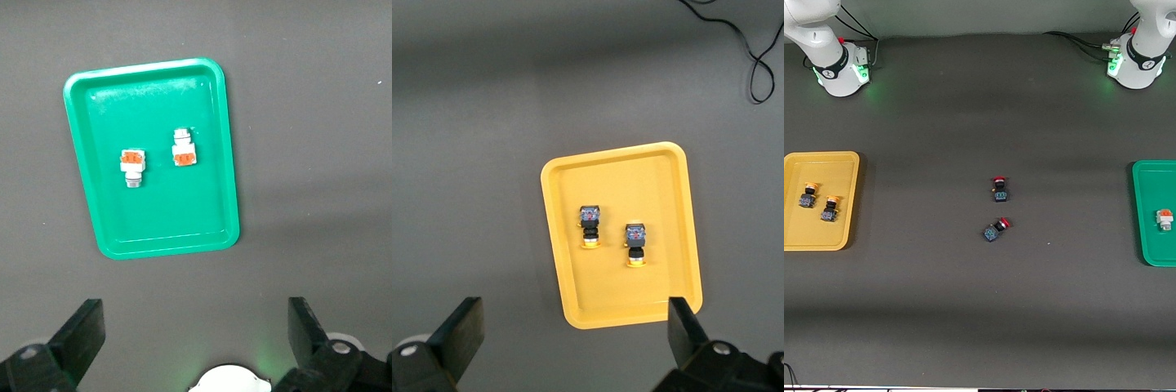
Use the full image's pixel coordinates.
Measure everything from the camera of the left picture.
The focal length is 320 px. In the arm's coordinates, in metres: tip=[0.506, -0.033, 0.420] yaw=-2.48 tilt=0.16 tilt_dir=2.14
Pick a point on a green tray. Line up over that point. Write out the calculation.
Green tray: at (166, 221)
Where the gripper would land: (214, 177)
Offset right in the picture ≈ -0.093 m
Offset up in the picture ≈ -0.082 m
Picture right, in the arm's axes = (cos(yaw), sin(yaw)) = (cos(-2.48), sin(-2.48)) = (-0.789, -0.614)
Picture up, in the arm's axes = (-sin(yaw), cos(yaw)) = (0.614, -0.789)
Move = offset right × picture right + offset up × picture up = -0.093 × (-0.789, -0.614) + (-0.082) × (0.614, -0.789) = (0.023, 0.122) m
New position = tip + move = (0.506, -0.033) + (0.023, 0.122) = (0.529, 0.089) m
Length of the move = √(0.023² + 0.122²) = 0.124 m
Lined up to begin with (within 0.02 m)? 0.124 ≥ 0.02, so no
